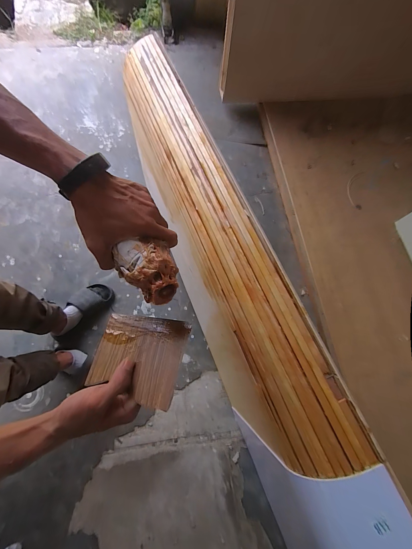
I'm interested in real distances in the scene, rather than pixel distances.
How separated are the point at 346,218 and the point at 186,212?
94.5 cm

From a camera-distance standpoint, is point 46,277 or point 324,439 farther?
point 46,277

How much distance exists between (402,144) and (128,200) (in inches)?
64.12

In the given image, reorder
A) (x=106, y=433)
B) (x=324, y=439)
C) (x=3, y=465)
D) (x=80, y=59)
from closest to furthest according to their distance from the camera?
(x=3, y=465) < (x=324, y=439) < (x=106, y=433) < (x=80, y=59)

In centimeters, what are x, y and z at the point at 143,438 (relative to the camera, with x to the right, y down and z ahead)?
(-23.1, 60.4, 87.6)

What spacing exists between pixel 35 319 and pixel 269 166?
1.264m

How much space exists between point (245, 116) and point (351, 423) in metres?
1.525

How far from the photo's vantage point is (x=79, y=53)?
1488 millimetres

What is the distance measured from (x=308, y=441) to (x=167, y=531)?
0.763 m

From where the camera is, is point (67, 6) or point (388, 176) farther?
point (67, 6)

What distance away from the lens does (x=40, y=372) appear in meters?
0.714

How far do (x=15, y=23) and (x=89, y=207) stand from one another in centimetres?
239.0

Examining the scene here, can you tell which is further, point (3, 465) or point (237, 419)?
point (237, 419)

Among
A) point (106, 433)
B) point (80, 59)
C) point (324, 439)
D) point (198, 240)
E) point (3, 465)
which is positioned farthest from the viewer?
point (80, 59)

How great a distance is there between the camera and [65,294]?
1.037 meters

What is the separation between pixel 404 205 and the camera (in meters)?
1.113

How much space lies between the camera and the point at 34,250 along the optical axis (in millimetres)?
1067

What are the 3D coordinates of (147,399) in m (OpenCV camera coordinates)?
(-0.075, 0.159, 0.302)

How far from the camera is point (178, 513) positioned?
80.0 cm

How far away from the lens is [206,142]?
525 millimetres

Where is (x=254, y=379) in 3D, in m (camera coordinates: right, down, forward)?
(0.092, 0.199, 0.451)

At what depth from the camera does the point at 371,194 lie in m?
1.142

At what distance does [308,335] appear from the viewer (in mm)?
397
